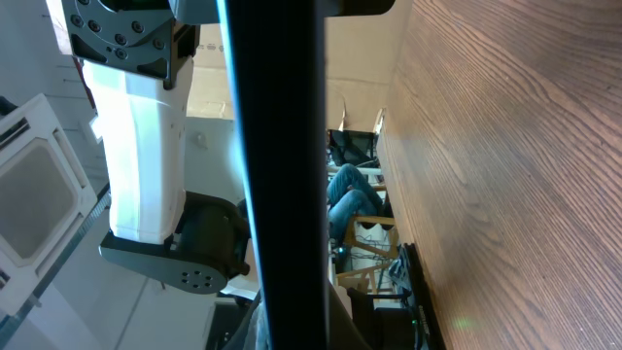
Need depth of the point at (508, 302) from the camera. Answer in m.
The point at (508, 302) sits about 0.329 m away.
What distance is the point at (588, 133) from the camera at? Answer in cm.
About 24.8 cm from the camera.
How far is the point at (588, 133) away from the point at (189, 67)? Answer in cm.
approx 31.5 cm
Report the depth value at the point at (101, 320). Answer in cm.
That's 367.5 cm.
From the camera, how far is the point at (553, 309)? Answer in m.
Roughly 0.272 m.
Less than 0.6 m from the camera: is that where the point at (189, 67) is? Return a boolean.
True
